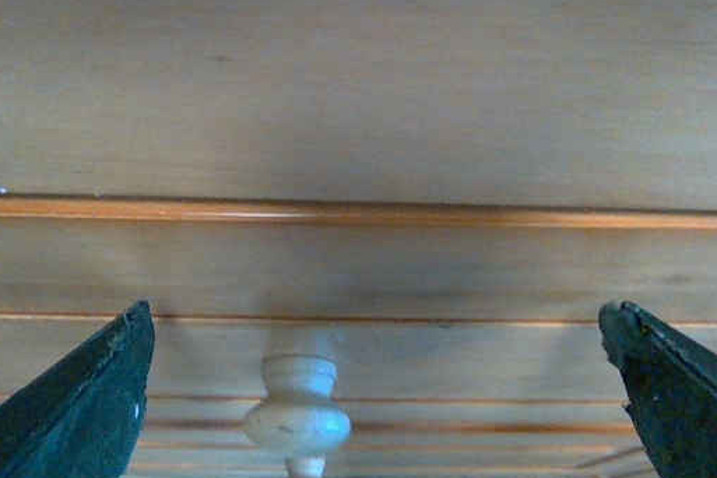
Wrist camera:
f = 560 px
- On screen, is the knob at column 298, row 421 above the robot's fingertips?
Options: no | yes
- no
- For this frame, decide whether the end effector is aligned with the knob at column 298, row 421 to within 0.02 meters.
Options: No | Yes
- No
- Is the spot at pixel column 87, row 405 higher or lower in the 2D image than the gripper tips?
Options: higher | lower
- lower
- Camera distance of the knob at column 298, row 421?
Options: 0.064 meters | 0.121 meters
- 0.121 meters
